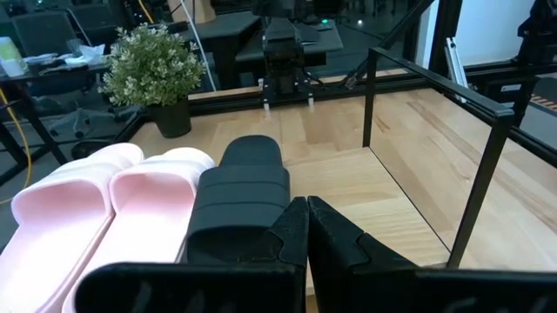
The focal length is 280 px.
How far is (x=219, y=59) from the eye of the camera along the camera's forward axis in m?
0.969

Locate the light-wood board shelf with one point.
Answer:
[349, 188]

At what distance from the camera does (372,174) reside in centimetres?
35.4

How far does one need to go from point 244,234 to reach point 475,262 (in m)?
0.241

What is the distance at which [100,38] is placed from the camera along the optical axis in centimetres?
228.3

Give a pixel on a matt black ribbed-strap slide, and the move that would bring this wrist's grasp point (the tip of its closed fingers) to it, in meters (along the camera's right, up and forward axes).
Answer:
[239,196], offset (-0.047, -0.013, 0.140)

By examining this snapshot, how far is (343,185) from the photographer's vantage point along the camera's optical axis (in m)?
0.342

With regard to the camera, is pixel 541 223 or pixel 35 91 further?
pixel 35 91

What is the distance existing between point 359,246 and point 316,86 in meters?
0.690

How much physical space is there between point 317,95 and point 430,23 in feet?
0.978

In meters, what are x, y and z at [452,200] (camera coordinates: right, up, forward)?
(0.222, -0.053, 0.363)

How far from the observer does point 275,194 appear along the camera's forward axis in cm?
25.0

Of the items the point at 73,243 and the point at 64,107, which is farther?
the point at 64,107

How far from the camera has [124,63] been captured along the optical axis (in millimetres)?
486

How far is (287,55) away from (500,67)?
0.525 m

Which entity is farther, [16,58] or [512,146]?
[16,58]

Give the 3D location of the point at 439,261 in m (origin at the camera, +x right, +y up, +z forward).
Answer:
(0.137, -0.087, 0.241)

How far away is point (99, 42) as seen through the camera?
228.2cm

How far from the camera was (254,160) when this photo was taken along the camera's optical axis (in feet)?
1.060
